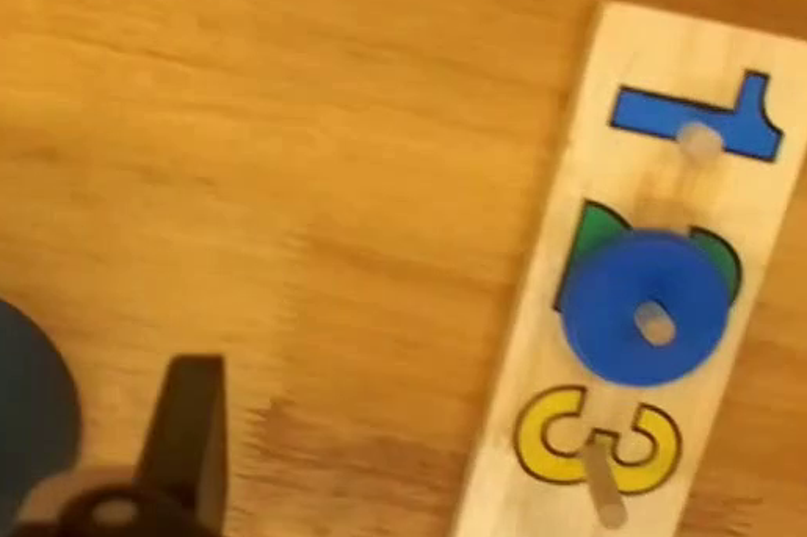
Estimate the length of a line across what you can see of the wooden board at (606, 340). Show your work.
Physical size ≈ 5.7 cm
Opposite edges: (511, 312), (729, 377)
Size in pixels = √((729 − 511)² + (377 − 312)²) = 227 px
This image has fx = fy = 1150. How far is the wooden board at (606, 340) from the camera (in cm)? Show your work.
Distance = focal length × physical size ÷ size in pixels = 1150 × 5.7 ÷ 227 = 28.9 cm
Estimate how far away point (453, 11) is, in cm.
27.3
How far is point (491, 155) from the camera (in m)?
0.28
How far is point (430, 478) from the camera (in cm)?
30.8
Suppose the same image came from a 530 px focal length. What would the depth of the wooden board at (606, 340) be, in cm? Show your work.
Distance = focal length × physical size ÷ size in pixels = 530 × 5.7 ÷ 227 = 13.3 cm
